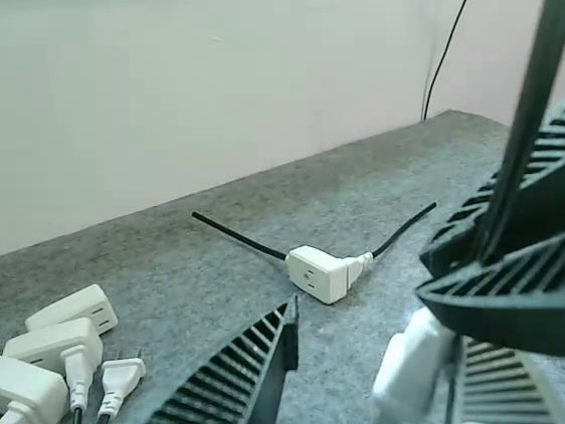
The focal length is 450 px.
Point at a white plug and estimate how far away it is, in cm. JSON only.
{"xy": [325, 275], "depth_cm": 31.4}
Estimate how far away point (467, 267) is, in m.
0.095
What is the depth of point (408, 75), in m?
0.645
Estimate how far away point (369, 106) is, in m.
0.620
